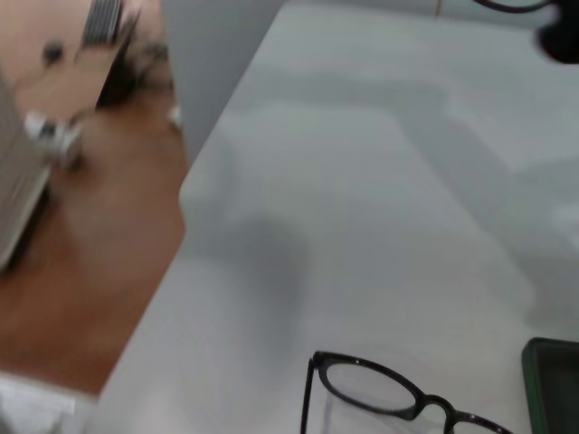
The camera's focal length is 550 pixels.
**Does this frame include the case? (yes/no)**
yes

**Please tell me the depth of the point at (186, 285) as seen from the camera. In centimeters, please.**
37.5 centimetres

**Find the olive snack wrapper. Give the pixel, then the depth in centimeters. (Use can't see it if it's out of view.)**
can't see it

